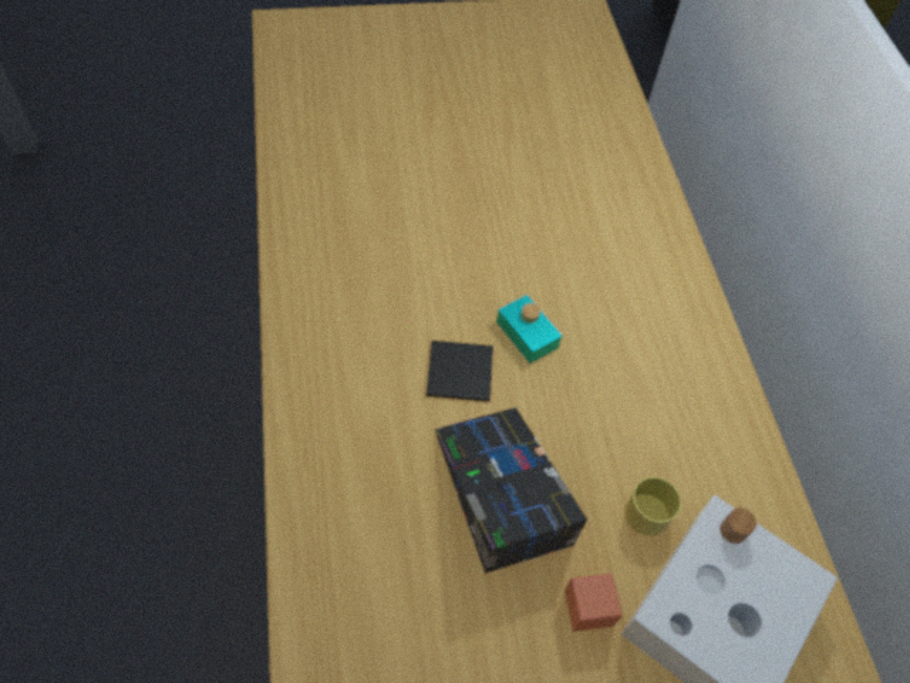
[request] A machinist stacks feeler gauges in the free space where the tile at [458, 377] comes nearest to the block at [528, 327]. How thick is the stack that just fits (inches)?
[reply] 1.0
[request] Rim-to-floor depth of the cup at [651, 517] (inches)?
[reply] 1.6
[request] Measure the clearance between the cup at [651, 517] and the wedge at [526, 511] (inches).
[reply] 2.6
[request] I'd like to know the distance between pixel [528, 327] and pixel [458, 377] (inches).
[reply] 4.1
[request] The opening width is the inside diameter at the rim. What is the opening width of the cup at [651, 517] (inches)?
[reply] 1.9
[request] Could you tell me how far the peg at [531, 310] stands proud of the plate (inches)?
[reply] 0.4
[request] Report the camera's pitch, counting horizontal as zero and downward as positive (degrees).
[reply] 57
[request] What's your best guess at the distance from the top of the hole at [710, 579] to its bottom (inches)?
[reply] 0.4
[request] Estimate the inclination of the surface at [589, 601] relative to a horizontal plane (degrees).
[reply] 0
